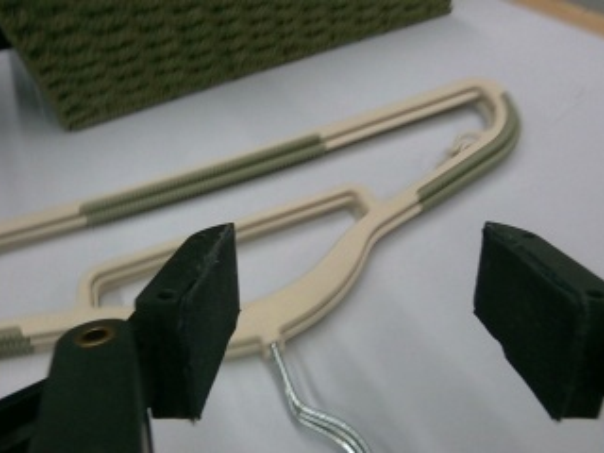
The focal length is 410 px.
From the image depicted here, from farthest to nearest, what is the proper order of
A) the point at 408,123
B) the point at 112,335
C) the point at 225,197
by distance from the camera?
the point at 408,123
the point at 225,197
the point at 112,335

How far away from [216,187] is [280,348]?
11.9 centimetres

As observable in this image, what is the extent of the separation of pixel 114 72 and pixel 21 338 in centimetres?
19.5

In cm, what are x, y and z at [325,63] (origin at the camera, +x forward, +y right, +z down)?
(35.6, 2.1, -14.2)

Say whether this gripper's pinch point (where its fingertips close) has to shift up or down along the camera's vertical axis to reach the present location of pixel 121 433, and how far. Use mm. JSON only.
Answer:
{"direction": "down", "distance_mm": 19}

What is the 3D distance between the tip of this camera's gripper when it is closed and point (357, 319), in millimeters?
86

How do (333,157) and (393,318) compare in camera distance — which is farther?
(333,157)

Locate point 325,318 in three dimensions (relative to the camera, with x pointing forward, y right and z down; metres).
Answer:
(0.192, 0.011, 0.043)

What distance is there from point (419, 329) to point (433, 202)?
81 mm

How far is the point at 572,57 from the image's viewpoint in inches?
13.08

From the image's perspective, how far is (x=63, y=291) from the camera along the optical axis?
8.52 inches

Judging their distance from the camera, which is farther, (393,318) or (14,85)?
(14,85)

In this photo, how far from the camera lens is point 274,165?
264mm

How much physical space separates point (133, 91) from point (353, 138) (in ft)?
0.56

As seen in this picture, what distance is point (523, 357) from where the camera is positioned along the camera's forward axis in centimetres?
8.3

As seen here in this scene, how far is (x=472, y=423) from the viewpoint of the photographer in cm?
15.5

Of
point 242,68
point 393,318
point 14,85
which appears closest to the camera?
point 393,318

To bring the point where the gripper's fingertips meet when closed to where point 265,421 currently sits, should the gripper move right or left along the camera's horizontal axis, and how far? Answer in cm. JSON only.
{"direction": "left", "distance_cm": 2.9}

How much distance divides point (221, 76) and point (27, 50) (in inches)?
5.14

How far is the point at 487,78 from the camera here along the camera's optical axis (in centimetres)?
32.1

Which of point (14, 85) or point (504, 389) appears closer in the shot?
point (504, 389)

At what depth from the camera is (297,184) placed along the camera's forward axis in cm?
25.6

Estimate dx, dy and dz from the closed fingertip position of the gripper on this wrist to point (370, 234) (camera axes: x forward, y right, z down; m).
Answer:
(0.107, 0.023, -0.002)

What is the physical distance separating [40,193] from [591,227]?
0.33 meters

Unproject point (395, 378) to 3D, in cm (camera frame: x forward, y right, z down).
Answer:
(16.9, 3.9, 6.3)

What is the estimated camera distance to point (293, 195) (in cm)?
24.9

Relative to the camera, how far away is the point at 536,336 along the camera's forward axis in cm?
7.8
